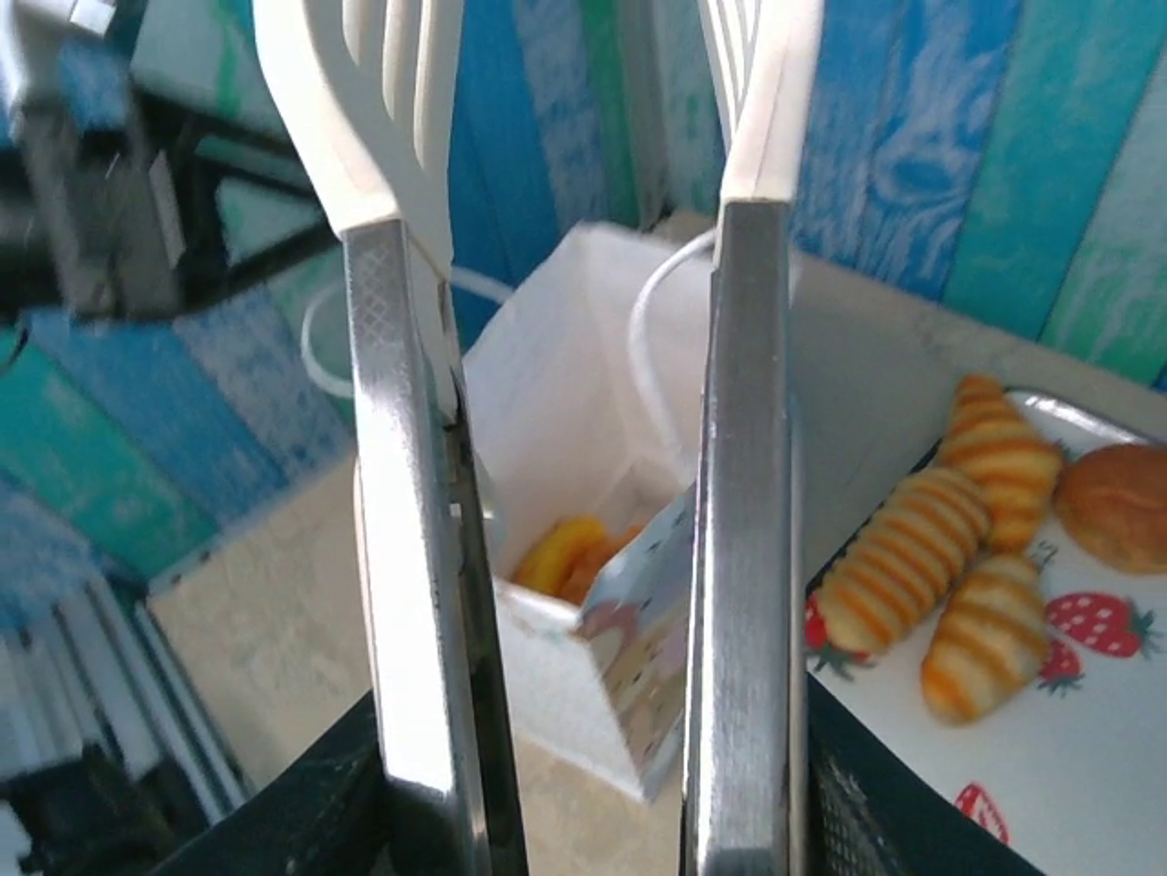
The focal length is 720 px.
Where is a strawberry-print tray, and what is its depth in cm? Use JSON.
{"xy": [1076, 749], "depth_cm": 42.4}
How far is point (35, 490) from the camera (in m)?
0.575
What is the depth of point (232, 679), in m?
0.559
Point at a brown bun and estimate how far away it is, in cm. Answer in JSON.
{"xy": [1113, 502], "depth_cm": 47.5}
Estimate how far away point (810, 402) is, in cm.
63.7
